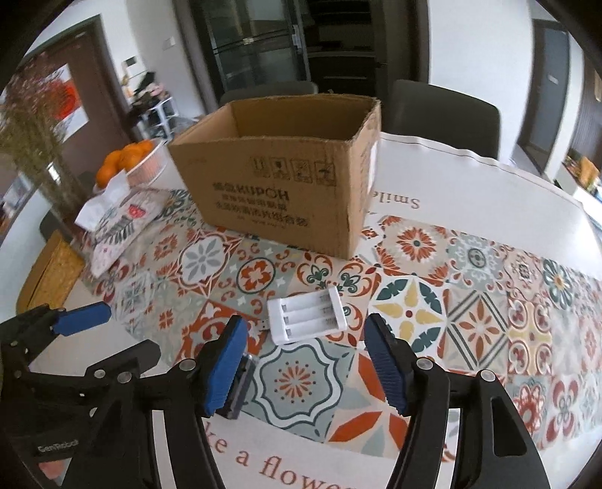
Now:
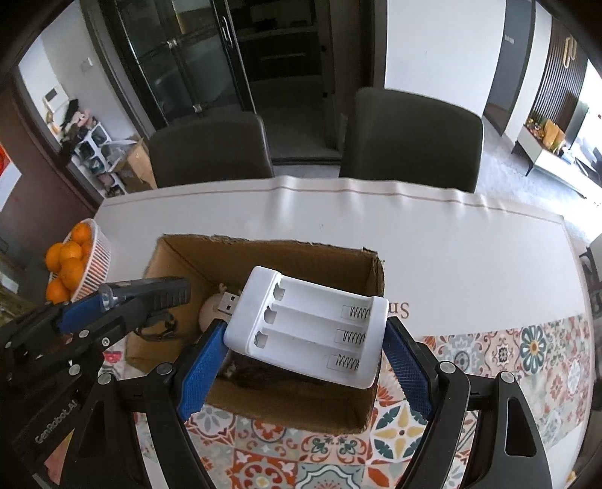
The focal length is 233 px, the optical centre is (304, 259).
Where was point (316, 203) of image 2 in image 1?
hidden
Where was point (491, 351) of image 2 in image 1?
[510, 262]
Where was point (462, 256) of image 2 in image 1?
[473, 186]
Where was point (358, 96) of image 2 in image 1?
[395, 84]
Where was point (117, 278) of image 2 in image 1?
[166, 177]
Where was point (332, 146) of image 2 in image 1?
hidden
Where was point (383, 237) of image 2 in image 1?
[401, 162]
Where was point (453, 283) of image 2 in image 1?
[464, 199]
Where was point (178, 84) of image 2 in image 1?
[248, 77]
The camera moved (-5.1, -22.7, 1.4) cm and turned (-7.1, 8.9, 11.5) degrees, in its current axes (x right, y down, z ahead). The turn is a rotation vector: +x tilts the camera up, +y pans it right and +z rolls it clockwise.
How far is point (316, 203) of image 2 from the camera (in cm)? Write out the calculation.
In image 1: hidden, so can't triangulate
Depth ≈ 41.7 cm
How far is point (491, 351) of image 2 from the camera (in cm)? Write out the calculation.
In image 1: (510, 262)
Lens distortion: too large to triangulate
Depth ≈ 25.6 cm
